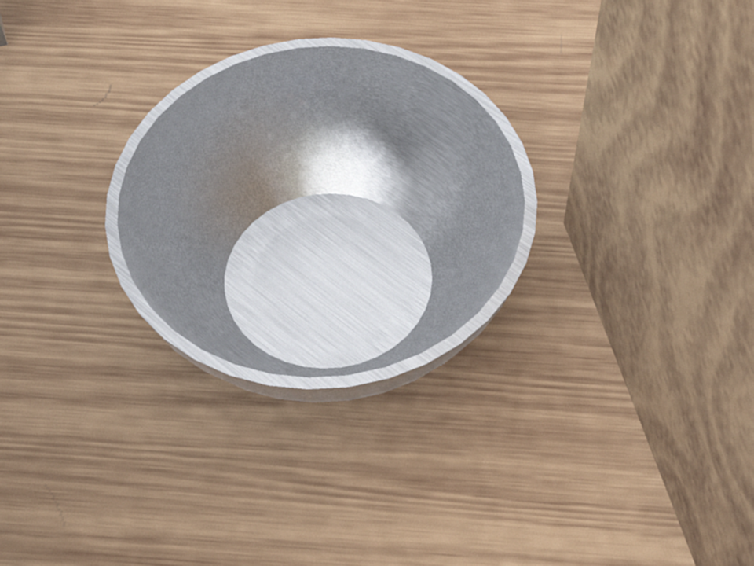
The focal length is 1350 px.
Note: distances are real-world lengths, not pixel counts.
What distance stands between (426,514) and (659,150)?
10.9 cm

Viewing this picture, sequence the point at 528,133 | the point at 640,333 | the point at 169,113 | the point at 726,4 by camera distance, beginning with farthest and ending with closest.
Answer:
the point at 528,133 > the point at 169,113 > the point at 640,333 > the point at 726,4

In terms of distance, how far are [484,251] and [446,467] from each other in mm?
58

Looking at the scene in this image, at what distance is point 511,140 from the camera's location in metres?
0.35

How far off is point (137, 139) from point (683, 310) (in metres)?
0.15

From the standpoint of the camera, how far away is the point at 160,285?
34.8 centimetres

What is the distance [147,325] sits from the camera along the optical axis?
1.205 ft

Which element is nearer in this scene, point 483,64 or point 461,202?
point 461,202

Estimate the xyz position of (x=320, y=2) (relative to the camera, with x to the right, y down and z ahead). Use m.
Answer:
(-0.018, -0.089, 0.431)

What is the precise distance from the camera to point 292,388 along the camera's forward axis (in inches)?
12.23

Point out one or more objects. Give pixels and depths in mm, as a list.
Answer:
- bowl [321,218]: 380 mm

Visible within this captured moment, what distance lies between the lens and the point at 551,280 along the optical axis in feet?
1.22

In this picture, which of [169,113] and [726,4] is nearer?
[726,4]

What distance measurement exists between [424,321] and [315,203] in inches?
1.99

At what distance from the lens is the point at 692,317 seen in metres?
0.29

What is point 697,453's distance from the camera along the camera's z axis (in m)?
0.31

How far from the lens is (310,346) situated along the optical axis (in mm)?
358

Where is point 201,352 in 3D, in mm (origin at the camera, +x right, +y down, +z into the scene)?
(-41, 16, 315)
